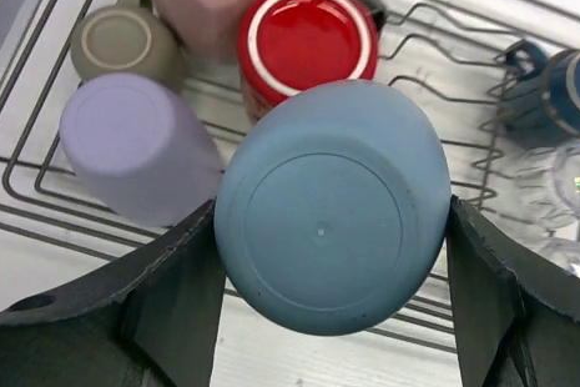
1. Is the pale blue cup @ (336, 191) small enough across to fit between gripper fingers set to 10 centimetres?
yes
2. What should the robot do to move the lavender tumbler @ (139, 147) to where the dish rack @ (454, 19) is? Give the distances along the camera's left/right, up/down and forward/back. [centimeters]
right by 18.7 centimetres, up by 11.3 centimetres, forward by 18.9 centimetres
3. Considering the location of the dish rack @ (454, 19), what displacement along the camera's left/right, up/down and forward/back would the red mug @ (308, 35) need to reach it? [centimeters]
right by 11.0 centimetres, up by 4.8 centimetres, forward by 14.3 centimetres
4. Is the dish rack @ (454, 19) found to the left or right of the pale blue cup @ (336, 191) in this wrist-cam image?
right
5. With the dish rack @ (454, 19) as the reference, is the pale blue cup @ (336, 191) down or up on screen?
down
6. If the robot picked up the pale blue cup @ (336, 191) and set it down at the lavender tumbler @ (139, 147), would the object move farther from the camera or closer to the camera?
farther
